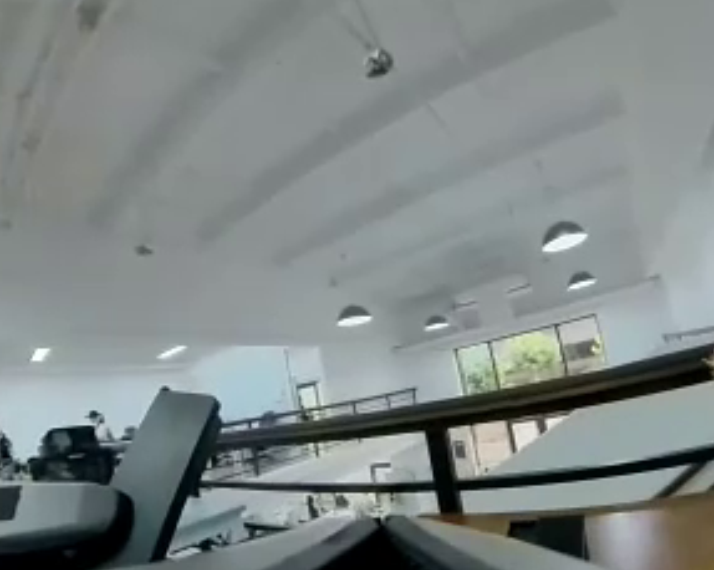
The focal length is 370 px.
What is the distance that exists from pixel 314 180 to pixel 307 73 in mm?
1750

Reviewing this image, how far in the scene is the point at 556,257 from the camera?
6191 millimetres

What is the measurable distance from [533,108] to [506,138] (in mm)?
561

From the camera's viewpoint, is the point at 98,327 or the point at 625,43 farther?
the point at 98,327

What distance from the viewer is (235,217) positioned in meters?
5.734

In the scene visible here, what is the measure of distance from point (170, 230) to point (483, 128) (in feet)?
15.656

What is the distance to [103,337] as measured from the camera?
20.141ft

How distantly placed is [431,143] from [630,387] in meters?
4.637

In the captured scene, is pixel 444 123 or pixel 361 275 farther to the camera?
pixel 361 275

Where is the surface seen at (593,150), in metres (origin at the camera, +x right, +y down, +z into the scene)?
(3.322, -2.015, 4.759)

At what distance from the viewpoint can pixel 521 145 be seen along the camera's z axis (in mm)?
4885

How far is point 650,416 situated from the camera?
180.2 cm

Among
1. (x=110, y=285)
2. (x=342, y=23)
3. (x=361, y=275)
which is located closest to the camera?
(x=342, y=23)

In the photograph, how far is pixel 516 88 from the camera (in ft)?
13.589

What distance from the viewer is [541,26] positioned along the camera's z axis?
335.8cm

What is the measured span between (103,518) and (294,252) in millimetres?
6774

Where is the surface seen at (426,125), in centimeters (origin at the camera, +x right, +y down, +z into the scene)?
(86.0, -204.0, 464.1)

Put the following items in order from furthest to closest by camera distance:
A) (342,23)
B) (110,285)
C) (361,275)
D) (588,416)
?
1. (361,275)
2. (110,285)
3. (342,23)
4. (588,416)

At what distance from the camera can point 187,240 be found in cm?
595.5

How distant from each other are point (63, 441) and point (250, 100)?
11.974 feet

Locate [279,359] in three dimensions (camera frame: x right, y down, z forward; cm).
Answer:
(-143.3, 135.5, 676.2)

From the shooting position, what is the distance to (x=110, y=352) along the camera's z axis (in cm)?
616.2

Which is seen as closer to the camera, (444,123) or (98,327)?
(444,123)
